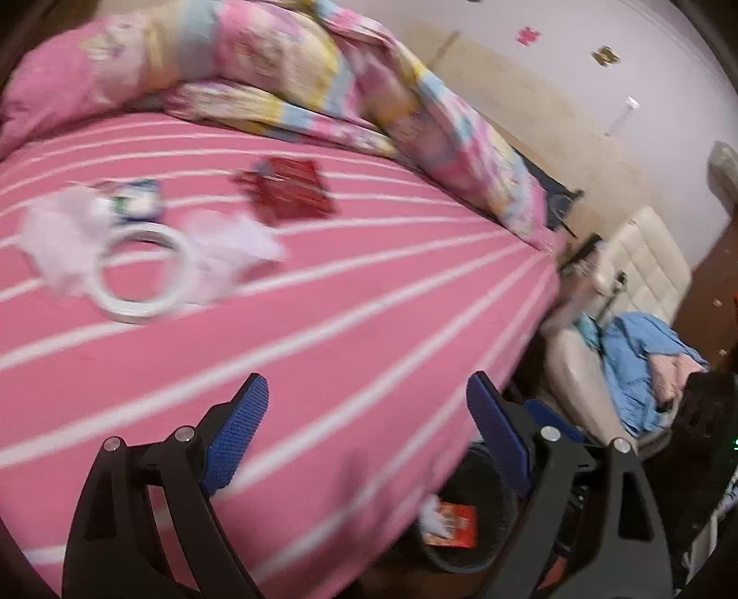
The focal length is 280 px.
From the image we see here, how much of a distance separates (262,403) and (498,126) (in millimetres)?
1870

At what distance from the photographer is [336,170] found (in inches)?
19.08

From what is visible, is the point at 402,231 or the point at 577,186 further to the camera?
the point at 577,186

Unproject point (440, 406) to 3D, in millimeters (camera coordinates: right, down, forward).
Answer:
(74, 106, 263)

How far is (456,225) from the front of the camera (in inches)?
24.29

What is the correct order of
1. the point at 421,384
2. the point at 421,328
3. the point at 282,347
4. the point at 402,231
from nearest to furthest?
the point at 282,347, the point at 421,384, the point at 421,328, the point at 402,231

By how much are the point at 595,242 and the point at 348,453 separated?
1602mm

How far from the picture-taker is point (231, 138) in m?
0.38

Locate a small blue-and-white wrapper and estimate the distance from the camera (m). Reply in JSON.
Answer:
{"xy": [139, 201], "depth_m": 0.186}

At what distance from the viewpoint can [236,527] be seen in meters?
0.11

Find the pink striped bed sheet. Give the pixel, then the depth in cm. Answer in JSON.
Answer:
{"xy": [351, 295], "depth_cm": 28.6}

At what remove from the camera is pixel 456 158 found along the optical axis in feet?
2.23

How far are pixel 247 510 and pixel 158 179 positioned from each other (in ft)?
1.13

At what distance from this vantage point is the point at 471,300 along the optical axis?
404 mm

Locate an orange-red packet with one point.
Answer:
[455,525]

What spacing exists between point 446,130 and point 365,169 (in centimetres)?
25.5

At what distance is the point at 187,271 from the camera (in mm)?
199

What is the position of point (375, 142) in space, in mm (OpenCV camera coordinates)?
(21, -388, 620)

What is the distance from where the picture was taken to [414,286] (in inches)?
13.91

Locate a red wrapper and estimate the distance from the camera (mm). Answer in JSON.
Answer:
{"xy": [286, 191], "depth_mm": 293}

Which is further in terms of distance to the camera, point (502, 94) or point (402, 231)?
point (502, 94)

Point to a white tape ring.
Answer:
(141,272)
